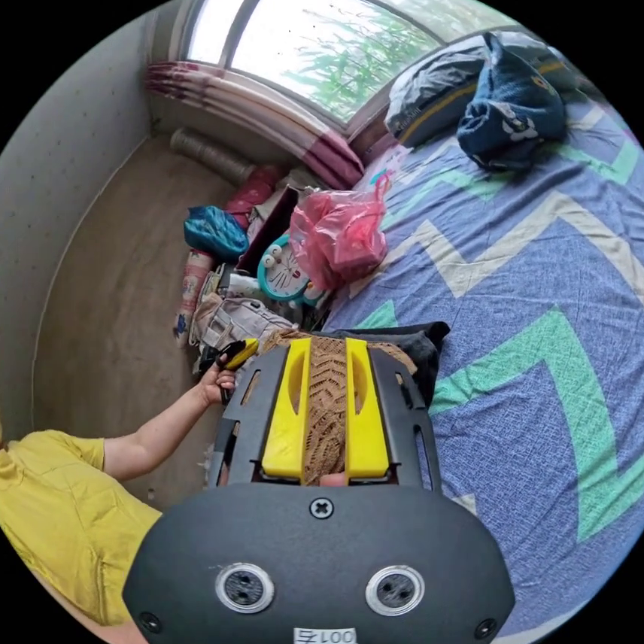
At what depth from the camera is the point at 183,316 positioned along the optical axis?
4.861 feet

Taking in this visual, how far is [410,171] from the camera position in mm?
782

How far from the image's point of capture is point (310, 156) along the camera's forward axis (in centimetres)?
149.2

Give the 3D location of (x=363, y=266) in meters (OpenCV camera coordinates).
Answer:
(0.135, -0.180, 0.672)

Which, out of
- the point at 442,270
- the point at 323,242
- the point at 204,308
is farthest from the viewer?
the point at 204,308

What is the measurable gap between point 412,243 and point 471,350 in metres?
0.382

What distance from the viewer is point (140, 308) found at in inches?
62.05

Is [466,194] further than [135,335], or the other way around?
[135,335]

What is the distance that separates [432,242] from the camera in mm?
488

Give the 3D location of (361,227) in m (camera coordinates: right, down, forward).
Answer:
(0.124, -0.299, 0.632)

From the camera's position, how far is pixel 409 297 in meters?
0.483

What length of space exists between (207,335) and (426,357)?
0.993 m

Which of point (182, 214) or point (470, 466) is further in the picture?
point (182, 214)

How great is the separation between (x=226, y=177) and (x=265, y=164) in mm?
470

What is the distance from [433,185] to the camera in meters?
0.586

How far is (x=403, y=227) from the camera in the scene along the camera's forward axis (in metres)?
0.636

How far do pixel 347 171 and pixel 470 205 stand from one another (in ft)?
4.756

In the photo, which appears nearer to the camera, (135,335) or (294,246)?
(294,246)

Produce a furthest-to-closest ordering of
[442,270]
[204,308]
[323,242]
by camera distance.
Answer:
1. [204,308]
2. [323,242]
3. [442,270]

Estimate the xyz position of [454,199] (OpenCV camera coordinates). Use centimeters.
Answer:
(36.7, -34.8, 47.2)

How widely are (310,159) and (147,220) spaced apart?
168.7 centimetres

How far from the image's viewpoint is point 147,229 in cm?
158.8

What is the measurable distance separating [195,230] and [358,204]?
1410 millimetres
